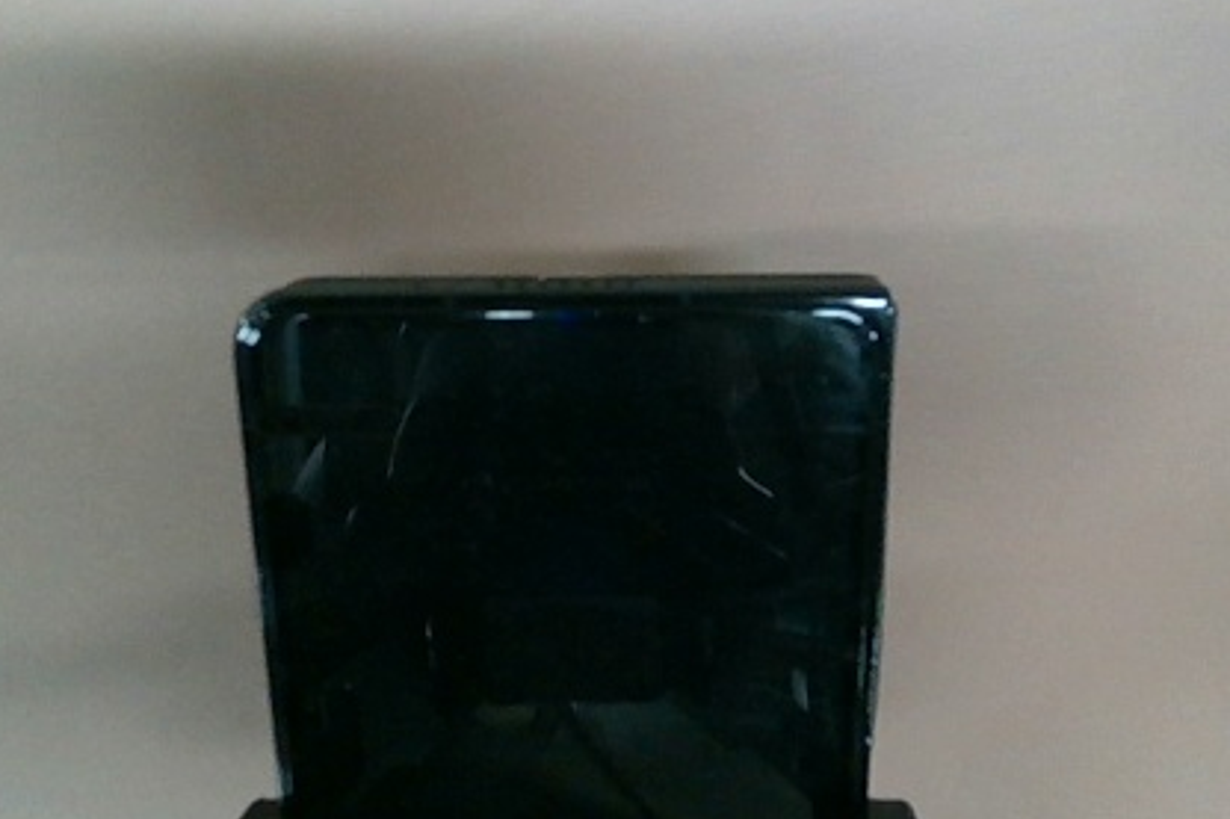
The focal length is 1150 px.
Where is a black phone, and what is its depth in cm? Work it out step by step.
Pixel: (572, 515)
Edges: (273, 691), (873, 691)
Size in pixels = 873 - 273 = 600 px
Physical size ~ 6.6 cm
Depth = focal length * physical size / size in pixels = 1150 * 6.6 / 600 = 12.7 cm
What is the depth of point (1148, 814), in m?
0.23
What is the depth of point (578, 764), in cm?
12.6
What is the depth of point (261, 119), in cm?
15.5
